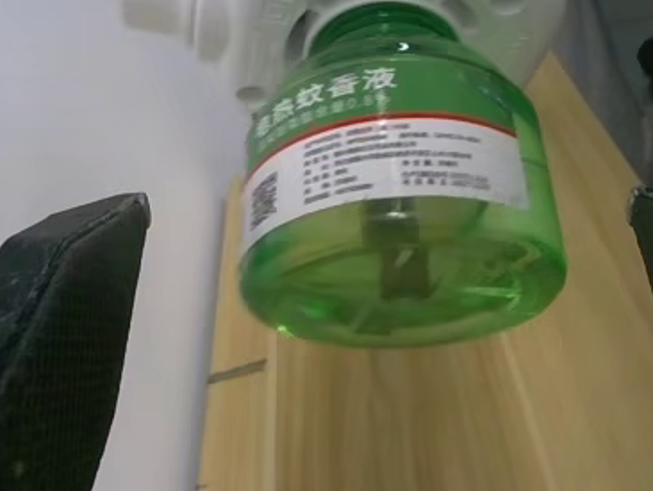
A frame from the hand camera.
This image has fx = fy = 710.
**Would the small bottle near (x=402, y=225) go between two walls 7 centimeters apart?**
Yes.

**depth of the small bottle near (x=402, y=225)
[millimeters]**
It's about 81 millimeters away.

